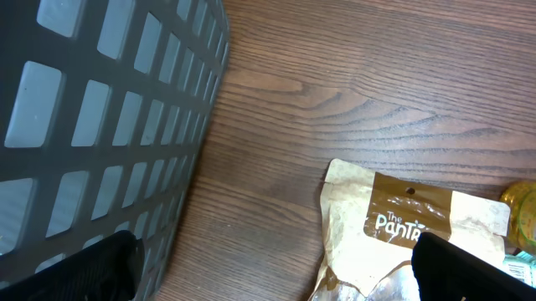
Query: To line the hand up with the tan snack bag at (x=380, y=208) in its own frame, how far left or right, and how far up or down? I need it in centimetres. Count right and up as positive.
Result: (10, -8)
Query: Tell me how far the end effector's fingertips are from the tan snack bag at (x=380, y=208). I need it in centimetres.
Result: 18
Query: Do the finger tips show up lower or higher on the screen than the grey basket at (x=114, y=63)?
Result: lower
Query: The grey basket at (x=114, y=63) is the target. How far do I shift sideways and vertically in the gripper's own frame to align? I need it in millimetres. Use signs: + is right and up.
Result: (-64, 56)
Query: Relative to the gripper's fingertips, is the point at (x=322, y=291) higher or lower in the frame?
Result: lower
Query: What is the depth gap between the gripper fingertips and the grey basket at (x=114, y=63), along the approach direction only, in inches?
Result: 2
